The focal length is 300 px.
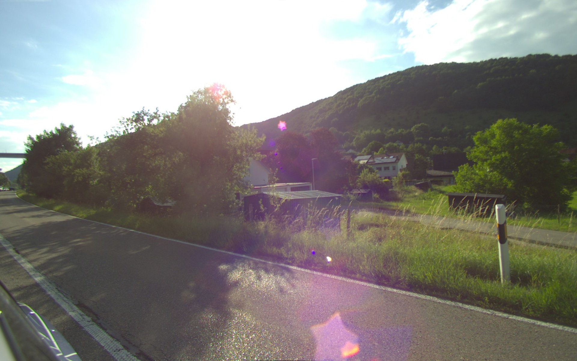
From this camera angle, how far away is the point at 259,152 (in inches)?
497

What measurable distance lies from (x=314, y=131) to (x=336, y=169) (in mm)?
7455

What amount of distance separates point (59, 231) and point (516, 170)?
33153mm

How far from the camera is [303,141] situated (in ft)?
140

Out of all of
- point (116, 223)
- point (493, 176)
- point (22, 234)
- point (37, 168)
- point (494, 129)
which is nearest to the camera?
point (22, 234)

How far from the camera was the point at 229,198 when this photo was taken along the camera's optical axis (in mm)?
12426

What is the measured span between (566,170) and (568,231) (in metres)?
20.5

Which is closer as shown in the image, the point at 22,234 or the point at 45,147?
the point at 22,234

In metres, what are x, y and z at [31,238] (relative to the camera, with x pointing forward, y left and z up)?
(8.48, 7.15, -1.62)

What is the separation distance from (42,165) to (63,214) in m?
25.7

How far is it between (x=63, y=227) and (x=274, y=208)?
7.52 meters

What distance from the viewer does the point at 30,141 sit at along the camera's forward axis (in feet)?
115

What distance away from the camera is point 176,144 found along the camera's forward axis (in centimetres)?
1095

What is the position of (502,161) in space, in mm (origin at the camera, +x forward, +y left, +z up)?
(29112, -21220, 1731)

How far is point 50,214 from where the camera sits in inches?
624

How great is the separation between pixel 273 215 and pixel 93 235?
5.31 m

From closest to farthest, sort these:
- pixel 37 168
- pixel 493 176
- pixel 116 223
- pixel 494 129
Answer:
pixel 116 223
pixel 493 176
pixel 494 129
pixel 37 168

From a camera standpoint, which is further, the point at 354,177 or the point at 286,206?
the point at 354,177

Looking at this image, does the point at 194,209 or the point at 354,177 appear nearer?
the point at 194,209

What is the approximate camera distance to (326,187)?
1502 inches

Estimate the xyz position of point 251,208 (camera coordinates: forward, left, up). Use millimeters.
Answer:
(11561, 1275, -1090)

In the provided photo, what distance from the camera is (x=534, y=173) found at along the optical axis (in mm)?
26005

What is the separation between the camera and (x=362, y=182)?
48669mm
